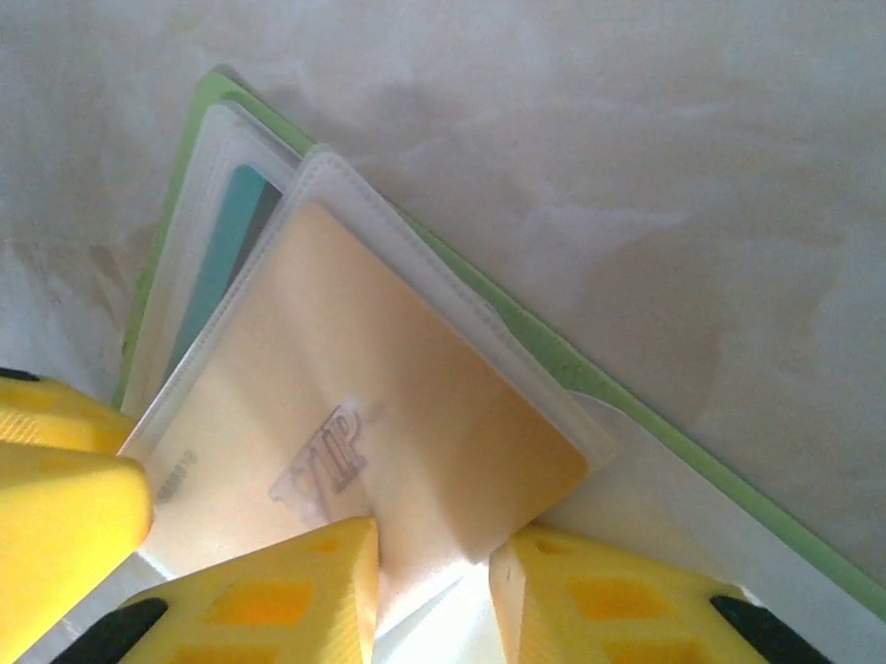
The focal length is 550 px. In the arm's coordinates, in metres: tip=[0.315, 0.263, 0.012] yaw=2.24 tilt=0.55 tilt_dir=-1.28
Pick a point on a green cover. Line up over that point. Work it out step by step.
Green cover: pixel (561, 358)
Going straight down, the gripper lands at: (446, 543)
Error right in the image ≈ 0.017 m
Error up in the image ≈ 0.035 m
Image right, in the arm's axes = (cos(yaw), sin(yaw)) = (cos(2.24), sin(2.24)) = (-0.620, 0.784)
Image up, in the arm's axes = (-sin(yaw), cos(yaw)) = (-0.784, -0.620)
Move = error right × image right + error up × image up = 0.017 × (-0.620, 0.784) + 0.035 × (-0.784, -0.620) = (-0.038, -0.008) m
Goal = tip + move = (0.315, 0.263) + (-0.038, -0.008) = (0.277, 0.255) m
Distance to move = √((-0.038)² + (-0.008)²) = 0.039 m
Lined up to begin with (within 0.02 m)? 0.039 ≥ 0.02, so no
